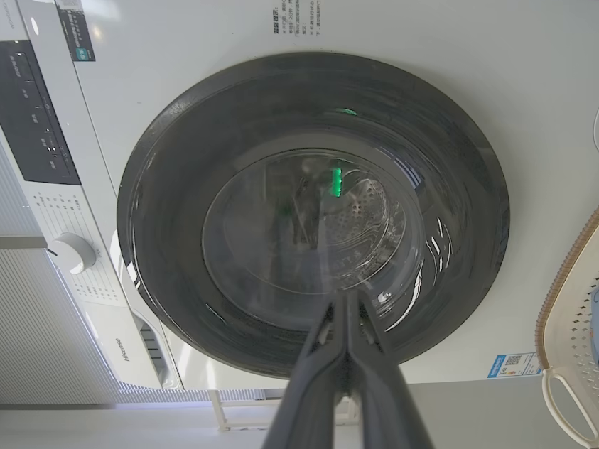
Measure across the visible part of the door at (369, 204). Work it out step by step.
Actual size ~ 41.5 cm
Opposite edges: (120, 236), (506, 187)
Apparent size = sqrt((506 - 120)**2 + (236 - 187)**2) = 389 px
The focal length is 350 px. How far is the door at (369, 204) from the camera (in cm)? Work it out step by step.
Distance = focal length * actual size / apparent size = 350 * 41.5 / 389 = 37.3 cm
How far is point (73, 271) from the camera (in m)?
0.44
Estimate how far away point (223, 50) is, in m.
0.32
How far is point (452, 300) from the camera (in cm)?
46.1
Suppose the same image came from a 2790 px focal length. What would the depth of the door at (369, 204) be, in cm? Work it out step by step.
Distance = focal length * actual size / apparent size = 2790 * 41.5 / 389 = 297.6 cm
